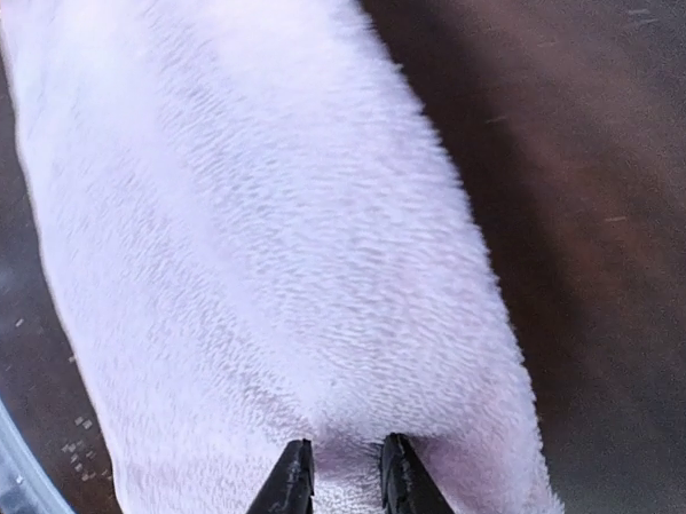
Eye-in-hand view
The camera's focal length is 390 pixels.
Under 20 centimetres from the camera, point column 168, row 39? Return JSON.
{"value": true}
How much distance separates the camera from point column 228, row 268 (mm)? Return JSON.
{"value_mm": 100}
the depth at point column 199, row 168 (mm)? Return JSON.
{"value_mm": 100}
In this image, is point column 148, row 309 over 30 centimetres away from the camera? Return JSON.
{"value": false}
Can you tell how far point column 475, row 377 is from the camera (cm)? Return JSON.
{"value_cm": 8.2}
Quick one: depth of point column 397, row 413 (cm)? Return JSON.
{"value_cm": 8.6}
